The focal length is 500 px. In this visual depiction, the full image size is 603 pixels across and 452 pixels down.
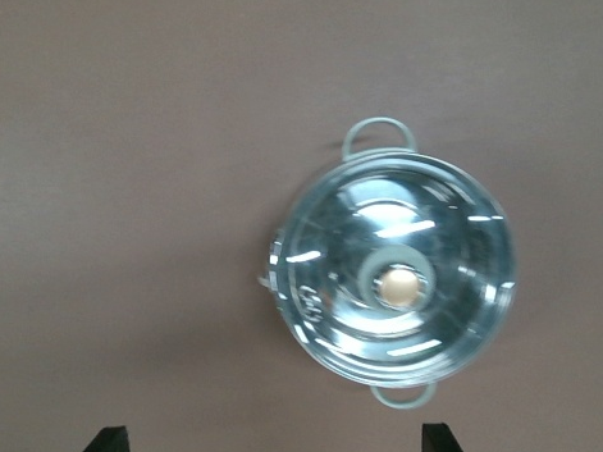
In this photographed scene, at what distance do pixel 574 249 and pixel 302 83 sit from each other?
391 mm

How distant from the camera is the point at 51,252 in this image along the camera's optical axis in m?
0.652

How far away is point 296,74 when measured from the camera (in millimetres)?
605

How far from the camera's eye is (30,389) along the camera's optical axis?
677 millimetres

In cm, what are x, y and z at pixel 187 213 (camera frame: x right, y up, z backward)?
(-14.4, 1.6, -63.3)

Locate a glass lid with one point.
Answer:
[400, 270]

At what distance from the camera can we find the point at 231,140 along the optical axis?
61.9cm

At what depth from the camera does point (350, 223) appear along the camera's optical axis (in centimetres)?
58.2

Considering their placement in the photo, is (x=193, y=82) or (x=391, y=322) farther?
(x=193, y=82)

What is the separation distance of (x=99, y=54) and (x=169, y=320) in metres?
0.344

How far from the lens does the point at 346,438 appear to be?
653 millimetres

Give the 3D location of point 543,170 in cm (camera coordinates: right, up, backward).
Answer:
(29.3, 6.7, -59.7)

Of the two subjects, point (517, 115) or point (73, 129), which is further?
point (73, 129)

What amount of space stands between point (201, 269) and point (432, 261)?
289 mm

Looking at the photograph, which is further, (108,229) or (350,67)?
(108,229)

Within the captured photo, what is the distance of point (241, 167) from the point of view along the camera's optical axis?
62.2cm

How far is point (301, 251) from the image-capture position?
552 mm

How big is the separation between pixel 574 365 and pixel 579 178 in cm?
24.0
